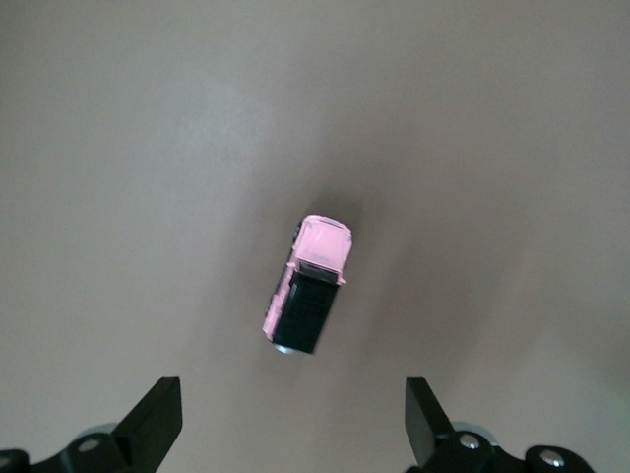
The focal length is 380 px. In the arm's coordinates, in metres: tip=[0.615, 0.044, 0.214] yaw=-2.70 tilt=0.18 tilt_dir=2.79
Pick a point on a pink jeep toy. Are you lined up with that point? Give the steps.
Pink jeep toy: pixel (300, 303)
Where the gripper would land: (279, 256)
Error right in the picture: about 0.016 m
Error up in the picture: about -0.030 m
Picture right, in the arm's axes = (cos(yaw), sin(yaw)) = (cos(-2.70), sin(-2.70)) = (-0.904, -0.427)
Picture up, in the arm's axes = (-sin(yaw), cos(yaw)) = (0.427, -0.904)
Move = error right * picture right + error up * picture up = 0.016 * (-0.904, -0.427) + (-0.030) * (0.427, -0.904) = (-0.027, 0.020) m
Target = tip + move = (0.615, 0.044) + (-0.027, 0.020) = (0.588, 0.064) m
Distance to move = sqrt((-0.027)^2 + 0.020^2) = 0.034 m
Lined up (within 0.02 m)? 0.034 >= 0.02, so no
